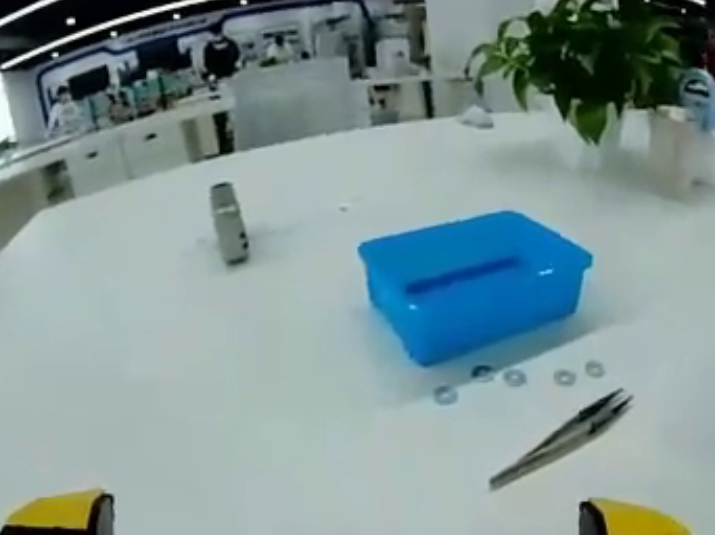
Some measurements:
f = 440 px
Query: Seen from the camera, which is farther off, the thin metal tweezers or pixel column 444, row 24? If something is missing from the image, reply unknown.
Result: Pixel column 444, row 24.
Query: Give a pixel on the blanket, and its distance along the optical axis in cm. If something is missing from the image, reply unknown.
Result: unknown
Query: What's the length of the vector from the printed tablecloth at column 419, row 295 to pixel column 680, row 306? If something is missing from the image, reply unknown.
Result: unknown
